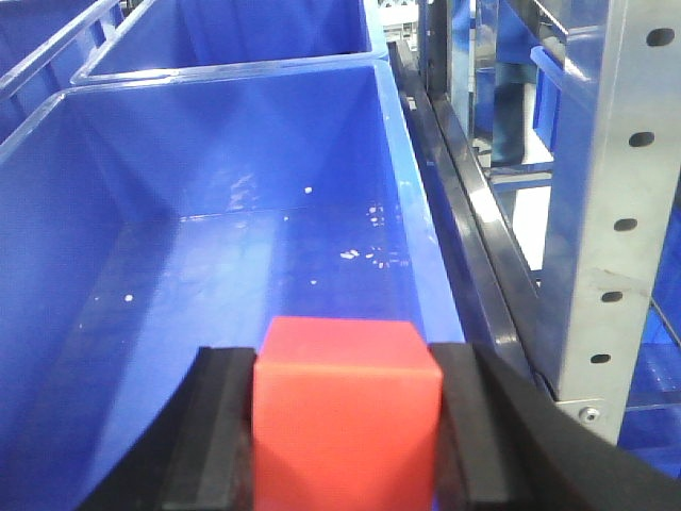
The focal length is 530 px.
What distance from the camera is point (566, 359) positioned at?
0.34 meters

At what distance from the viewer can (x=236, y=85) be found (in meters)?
0.54

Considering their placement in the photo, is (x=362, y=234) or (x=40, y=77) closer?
(x=362, y=234)

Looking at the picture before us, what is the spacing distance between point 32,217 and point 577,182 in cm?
43.5

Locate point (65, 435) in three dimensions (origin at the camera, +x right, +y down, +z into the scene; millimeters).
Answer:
(-214, 155, 418)

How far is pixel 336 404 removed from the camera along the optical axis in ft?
0.31

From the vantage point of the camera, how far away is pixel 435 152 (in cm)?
67.7

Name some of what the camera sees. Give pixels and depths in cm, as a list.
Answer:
- large blue bin [233, 256]: 57.0 cm
- red block [345, 410]: 9.5 cm

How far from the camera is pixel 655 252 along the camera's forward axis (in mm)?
298

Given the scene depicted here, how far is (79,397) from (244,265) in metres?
0.19

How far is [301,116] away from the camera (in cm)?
56.4

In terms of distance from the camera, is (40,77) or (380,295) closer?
(380,295)

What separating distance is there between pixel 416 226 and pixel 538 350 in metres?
0.14

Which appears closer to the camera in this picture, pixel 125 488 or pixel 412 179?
pixel 125 488

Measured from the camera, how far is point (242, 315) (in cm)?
50.0

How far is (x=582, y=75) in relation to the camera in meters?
0.27

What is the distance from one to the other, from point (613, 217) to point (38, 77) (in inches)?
25.40

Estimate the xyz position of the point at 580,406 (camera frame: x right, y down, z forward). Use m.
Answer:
(0.162, 0.113, 0.358)
